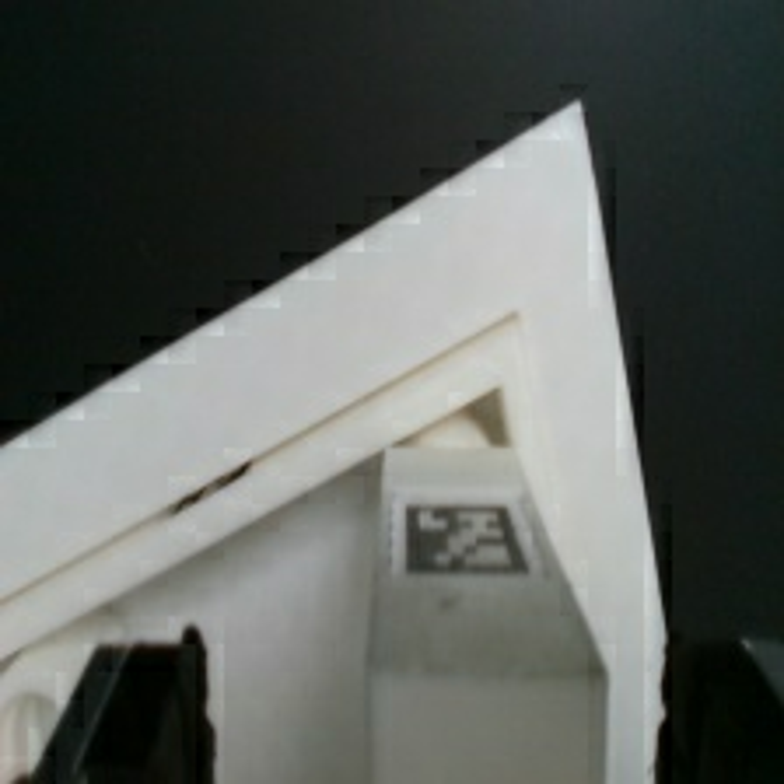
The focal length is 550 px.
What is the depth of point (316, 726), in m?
0.161
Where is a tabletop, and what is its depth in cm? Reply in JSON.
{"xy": [246, 148], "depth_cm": 14.4}
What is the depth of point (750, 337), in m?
0.144
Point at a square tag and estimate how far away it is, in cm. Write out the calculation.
Pixel: (463, 537)
Edges: (407, 539), (519, 539)
Apparent size = 519 - 407 = 112 px
Real size ~ 2.0 cm
Distance from the camera = focal length * real size / apparent size = 550 * 2.0 / 112 = 9.8 cm
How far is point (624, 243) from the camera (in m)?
0.143
